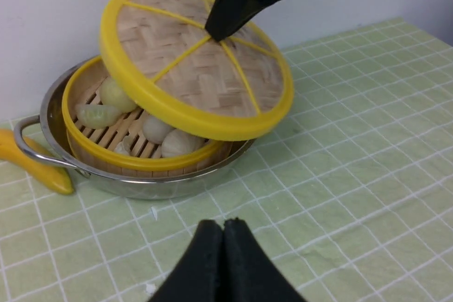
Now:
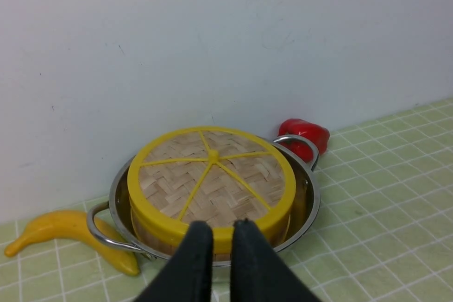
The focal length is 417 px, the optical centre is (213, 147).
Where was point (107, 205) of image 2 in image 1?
[37, 119]
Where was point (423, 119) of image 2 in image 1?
[365, 40]
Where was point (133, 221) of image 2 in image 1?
[64, 138]
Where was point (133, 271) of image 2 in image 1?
[67, 190]
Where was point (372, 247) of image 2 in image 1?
[307, 162]
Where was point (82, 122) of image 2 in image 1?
[0, 30]
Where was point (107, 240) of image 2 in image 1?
[37, 155]
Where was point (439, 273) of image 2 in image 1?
[367, 185]
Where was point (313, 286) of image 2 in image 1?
[249, 201]
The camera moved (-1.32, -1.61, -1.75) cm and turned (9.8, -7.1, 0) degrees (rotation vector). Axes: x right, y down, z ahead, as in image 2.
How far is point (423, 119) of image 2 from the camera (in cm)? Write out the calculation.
Match in image 1: (365, 40)
Lens distortion: small
Without the rotation = (365, 40) rotated by (-9.8, 7.1, 0) degrees = (421, 110)
Parallax in y = 110 - 119 = -9 px, too small to triangulate
Estimated depth ≈ 86.6 cm
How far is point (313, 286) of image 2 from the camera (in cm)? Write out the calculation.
Match in image 1: (249, 201)
Lens distortion: small
Without the rotation = (249, 201) rotated by (-9.8, 7.1, 0) degrees = (304, 278)
Parallax in x = 304 - 313 = -9 px, too small to triangulate
Estimated depth ≈ 50.8 cm
